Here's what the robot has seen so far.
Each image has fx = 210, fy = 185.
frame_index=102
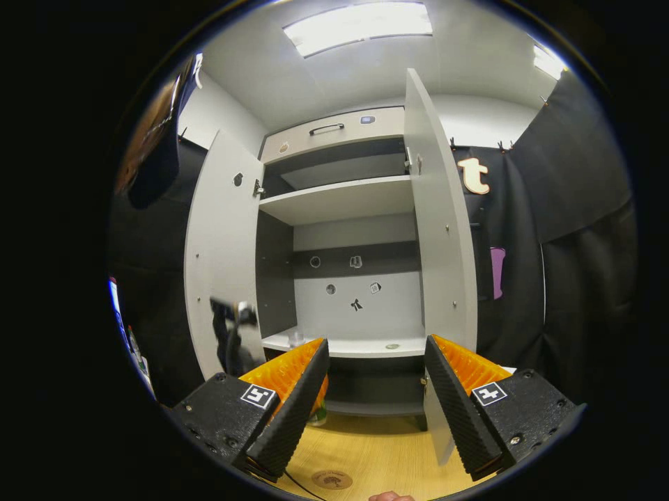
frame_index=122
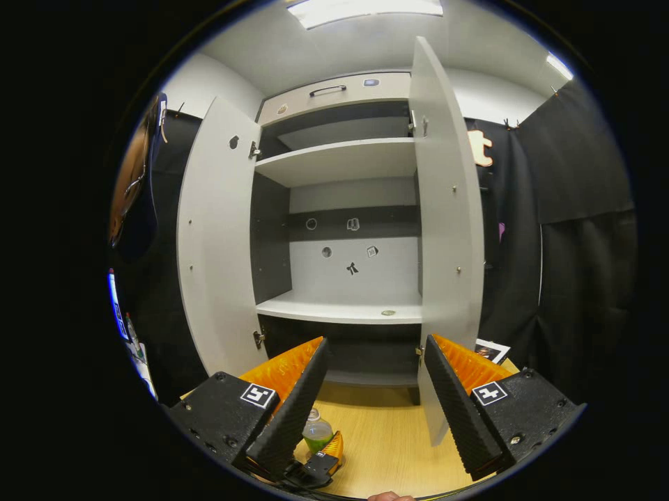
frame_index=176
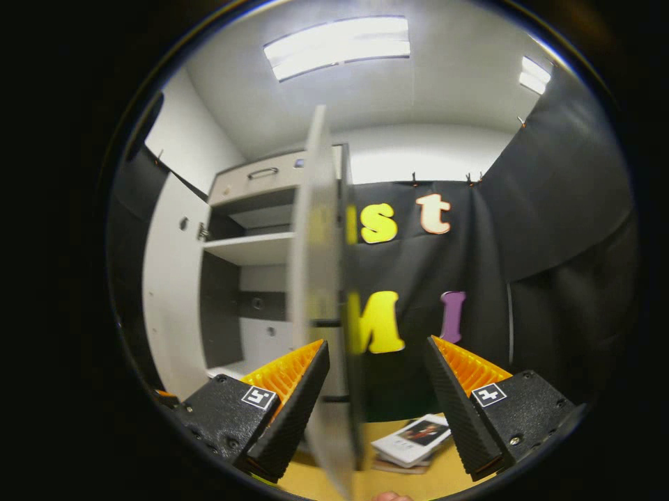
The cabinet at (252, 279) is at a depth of 31.7in.
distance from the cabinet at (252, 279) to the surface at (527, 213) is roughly 47.3in
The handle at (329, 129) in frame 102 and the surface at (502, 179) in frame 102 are 37.6in apart.
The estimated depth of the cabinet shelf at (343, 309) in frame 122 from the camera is 21.2in.
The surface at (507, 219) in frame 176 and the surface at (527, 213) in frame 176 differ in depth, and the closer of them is the surface at (527, 213) in frame 176.
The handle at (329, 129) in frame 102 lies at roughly 21.9in from the camera.
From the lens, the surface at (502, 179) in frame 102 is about 31.6in away.
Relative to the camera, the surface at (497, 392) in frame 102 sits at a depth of 1.8in.
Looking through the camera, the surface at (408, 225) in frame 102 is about 27.8in away.
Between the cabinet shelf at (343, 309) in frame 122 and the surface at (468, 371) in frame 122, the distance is 18.8in.
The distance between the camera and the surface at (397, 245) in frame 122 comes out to 27.6in.
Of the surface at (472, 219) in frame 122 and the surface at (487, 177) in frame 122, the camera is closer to the surface at (472, 219) in frame 122.
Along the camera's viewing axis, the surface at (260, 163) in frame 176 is 24.7in out.
